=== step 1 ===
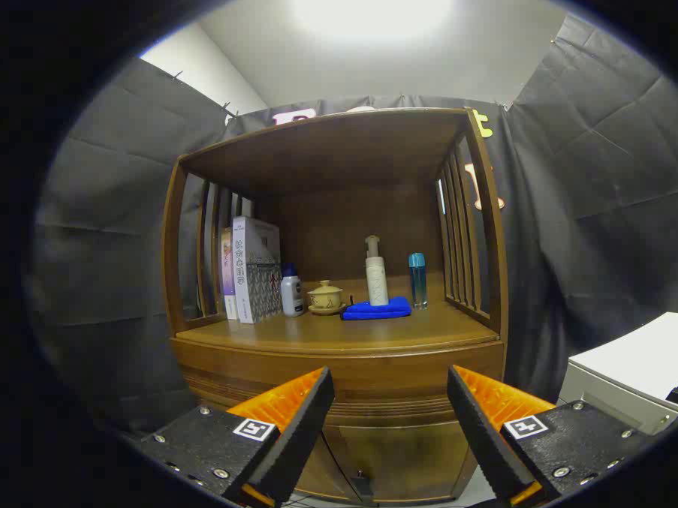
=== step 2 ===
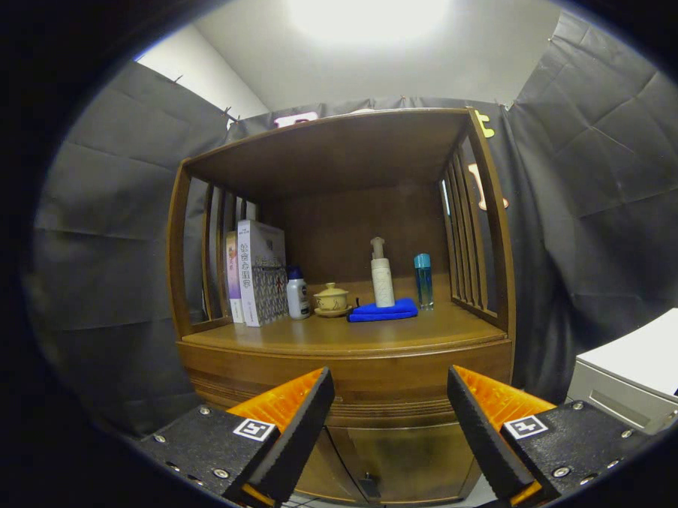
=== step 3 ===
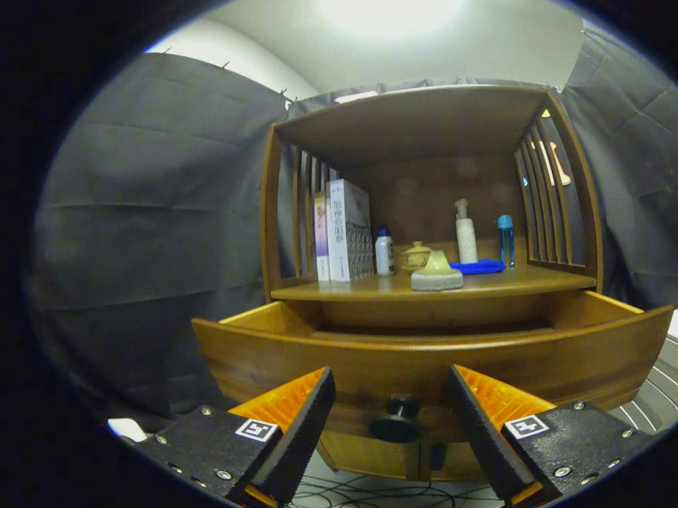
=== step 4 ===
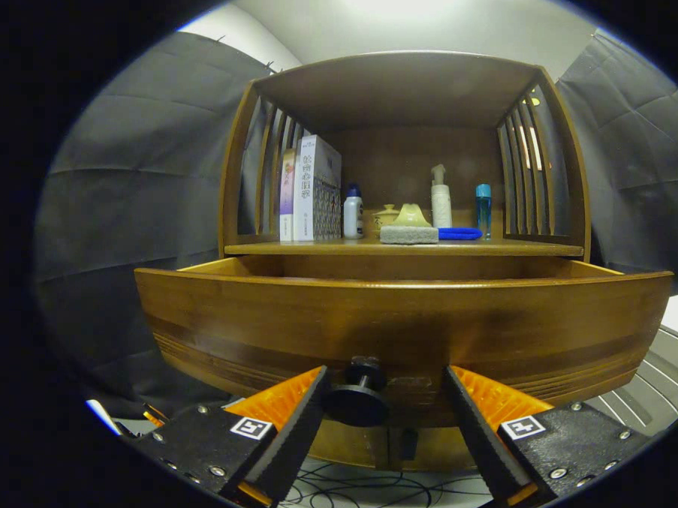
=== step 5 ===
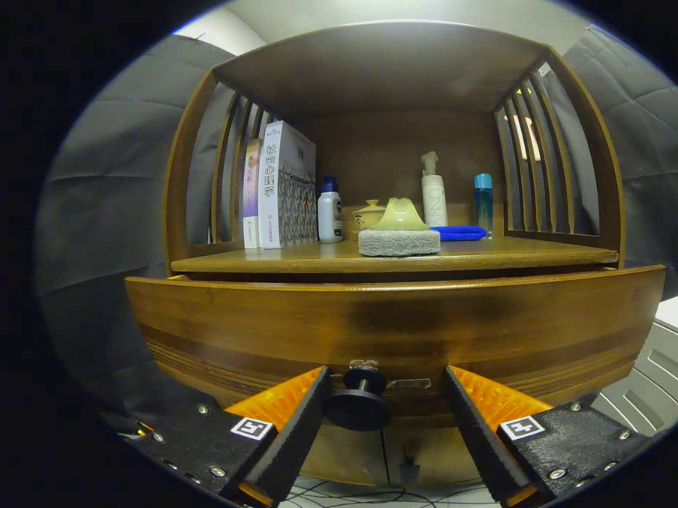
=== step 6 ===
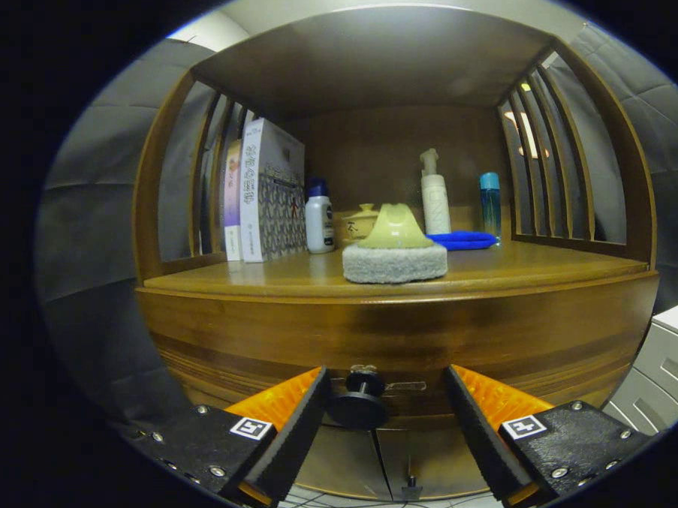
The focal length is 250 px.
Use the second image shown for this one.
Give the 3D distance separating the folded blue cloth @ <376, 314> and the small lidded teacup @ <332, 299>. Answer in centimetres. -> Approximately 11.5 cm
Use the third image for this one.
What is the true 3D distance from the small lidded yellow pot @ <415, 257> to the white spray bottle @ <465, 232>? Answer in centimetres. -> Approximately 14.1 cm
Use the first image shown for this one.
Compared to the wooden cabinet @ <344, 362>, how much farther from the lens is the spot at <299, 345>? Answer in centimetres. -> Approximately 4.8 cm
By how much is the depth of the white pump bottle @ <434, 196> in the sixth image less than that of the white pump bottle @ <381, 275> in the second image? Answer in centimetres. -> 17.0 cm
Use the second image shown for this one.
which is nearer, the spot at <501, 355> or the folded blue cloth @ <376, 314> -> The spot at <501, 355>
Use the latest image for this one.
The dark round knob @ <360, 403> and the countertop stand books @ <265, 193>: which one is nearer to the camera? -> The dark round knob
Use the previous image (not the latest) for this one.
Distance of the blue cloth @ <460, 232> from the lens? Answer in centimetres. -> Approximately 35.4 cm
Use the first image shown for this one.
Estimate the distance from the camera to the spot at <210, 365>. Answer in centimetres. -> Approximately 33.0 cm
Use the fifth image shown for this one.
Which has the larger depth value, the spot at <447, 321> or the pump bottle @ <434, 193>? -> The pump bottle @ <434, 193>
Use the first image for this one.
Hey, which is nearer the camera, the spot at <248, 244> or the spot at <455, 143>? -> The spot at <455, 143>
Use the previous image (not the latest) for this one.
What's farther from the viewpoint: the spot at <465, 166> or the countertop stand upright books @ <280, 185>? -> The spot at <465, 166>
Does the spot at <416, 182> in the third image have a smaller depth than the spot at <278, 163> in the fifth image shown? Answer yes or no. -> No
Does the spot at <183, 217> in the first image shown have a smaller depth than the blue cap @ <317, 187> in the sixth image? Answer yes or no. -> No
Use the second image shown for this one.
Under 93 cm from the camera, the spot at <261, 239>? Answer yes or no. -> Yes
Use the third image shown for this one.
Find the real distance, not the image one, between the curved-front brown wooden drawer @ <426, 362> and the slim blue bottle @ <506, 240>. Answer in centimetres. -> Approximately 47.8 cm
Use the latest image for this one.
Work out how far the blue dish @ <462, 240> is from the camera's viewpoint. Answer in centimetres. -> Approximately 30.6 cm
